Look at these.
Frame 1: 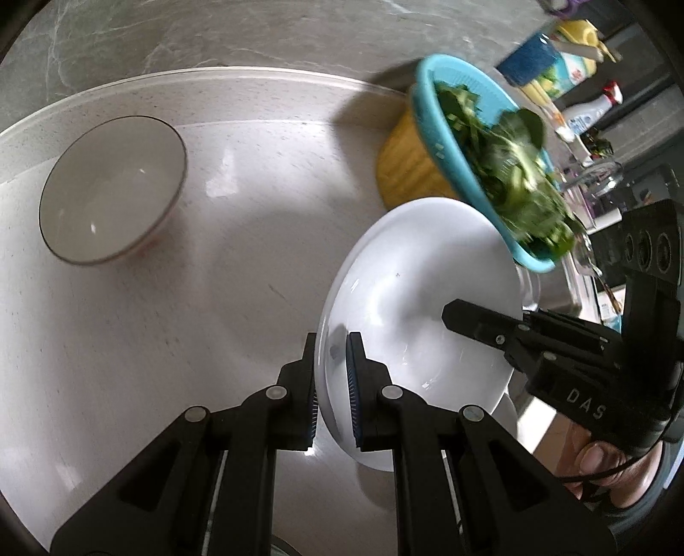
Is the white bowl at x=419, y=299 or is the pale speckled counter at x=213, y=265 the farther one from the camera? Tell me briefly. I'd go with the pale speckled counter.
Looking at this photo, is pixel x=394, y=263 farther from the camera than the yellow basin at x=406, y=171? no
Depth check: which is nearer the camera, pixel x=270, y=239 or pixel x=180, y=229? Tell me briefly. It's pixel x=180, y=229.
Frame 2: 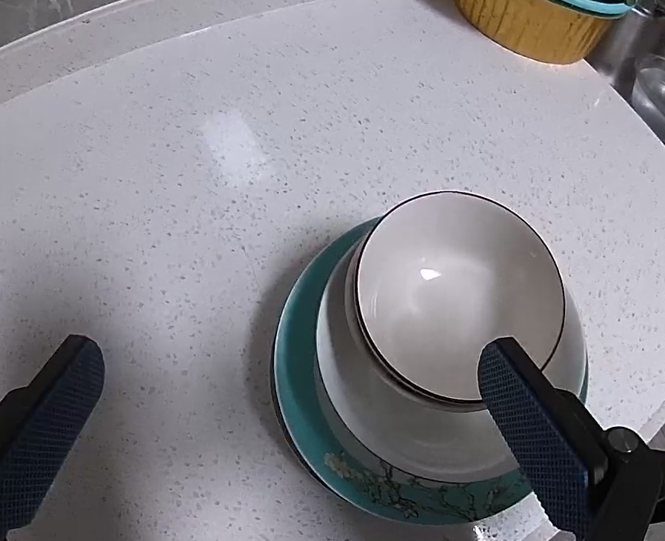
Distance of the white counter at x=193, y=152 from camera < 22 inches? yes
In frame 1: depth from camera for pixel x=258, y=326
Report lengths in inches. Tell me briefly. Depth: 8.2 inches.
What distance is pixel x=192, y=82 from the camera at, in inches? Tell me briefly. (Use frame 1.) That's 7.3 inches.
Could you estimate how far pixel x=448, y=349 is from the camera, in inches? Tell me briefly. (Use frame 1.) About 6.4 inches.
